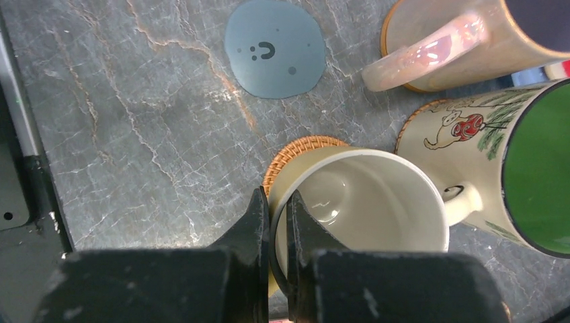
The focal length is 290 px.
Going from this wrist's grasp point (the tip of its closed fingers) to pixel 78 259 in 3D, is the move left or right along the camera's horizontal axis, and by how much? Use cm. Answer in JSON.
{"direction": "left", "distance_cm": 2.2}

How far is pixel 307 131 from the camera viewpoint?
256 millimetres

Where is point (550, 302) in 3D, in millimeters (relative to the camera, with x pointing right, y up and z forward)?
(281, -147, 304)

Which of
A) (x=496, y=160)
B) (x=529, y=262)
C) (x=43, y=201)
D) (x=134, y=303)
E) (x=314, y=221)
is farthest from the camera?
(x=529, y=262)

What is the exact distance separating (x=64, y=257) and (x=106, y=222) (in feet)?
0.143

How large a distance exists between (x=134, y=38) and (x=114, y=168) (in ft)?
0.347

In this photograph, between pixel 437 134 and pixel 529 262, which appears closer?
pixel 437 134

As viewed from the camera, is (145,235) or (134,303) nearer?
(134,303)

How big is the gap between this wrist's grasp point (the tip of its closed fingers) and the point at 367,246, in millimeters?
69

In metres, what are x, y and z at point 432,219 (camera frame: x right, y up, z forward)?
(0.071, -0.027, 0.138)

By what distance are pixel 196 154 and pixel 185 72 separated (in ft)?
0.223

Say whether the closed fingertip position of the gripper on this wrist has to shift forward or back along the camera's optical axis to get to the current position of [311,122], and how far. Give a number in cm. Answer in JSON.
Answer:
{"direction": "forward", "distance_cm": 10.6}

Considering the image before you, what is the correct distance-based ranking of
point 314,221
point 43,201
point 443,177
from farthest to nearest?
point 43,201 > point 443,177 > point 314,221

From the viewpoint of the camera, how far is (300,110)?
0.253m

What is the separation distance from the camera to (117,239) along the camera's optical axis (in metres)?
0.242

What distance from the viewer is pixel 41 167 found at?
0.229m

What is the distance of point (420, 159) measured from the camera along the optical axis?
22.1cm

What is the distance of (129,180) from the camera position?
0.239 metres

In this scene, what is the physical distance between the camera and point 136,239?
24.4cm

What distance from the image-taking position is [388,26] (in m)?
0.244

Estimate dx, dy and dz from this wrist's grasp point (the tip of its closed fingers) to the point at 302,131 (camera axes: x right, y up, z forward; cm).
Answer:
(1.8, 4.4, 10.6)

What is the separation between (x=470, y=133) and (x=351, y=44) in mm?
127

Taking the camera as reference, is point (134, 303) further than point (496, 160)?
No

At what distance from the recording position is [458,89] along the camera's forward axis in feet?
0.888

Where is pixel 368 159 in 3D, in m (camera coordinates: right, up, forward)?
(0.043, 0.002, 0.146)

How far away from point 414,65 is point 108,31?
22.8 cm

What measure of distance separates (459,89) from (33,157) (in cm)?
37.0
